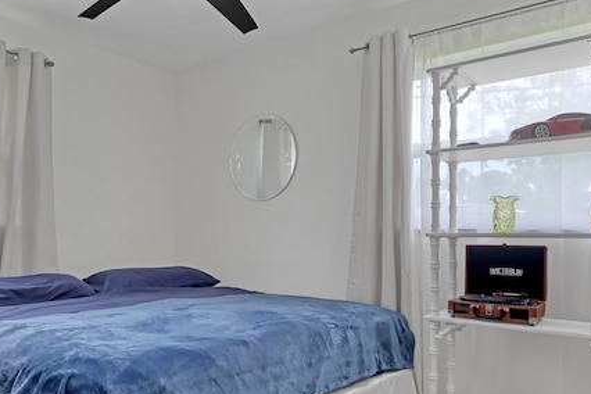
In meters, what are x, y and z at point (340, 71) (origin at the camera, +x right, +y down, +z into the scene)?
(0.29, -0.83, 3.42)

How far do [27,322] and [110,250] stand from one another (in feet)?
6.23

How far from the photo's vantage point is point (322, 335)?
7.13 ft

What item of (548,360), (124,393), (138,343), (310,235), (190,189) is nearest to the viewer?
(124,393)

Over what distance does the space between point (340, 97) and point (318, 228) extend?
88 centimetres

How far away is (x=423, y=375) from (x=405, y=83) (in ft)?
5.41

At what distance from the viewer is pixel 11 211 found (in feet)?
9.72

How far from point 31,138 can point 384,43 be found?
7.52ft

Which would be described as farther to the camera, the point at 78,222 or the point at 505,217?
the point at 78,222

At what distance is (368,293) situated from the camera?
9.72 feet

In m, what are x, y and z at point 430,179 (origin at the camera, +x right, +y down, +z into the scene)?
(0.75, -0.09, 2.90)

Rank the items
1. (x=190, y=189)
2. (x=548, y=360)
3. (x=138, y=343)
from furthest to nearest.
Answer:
(x=190, y=189) > (x=548, y=360) > (x=138, y=343)

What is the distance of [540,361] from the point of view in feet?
8.42

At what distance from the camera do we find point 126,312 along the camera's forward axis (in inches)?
86.6

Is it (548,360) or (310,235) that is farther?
(310,235)

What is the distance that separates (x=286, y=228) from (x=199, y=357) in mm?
2022

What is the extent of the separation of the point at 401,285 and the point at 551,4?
5.25ft

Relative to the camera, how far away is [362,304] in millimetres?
2819

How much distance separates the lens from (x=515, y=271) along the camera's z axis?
2470 mm

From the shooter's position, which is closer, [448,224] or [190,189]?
[448,224]

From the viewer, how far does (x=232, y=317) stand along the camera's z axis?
219cm

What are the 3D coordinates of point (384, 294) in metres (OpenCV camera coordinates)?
(0.50, 0.56, 2.88)

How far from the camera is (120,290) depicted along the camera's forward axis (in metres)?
3.03
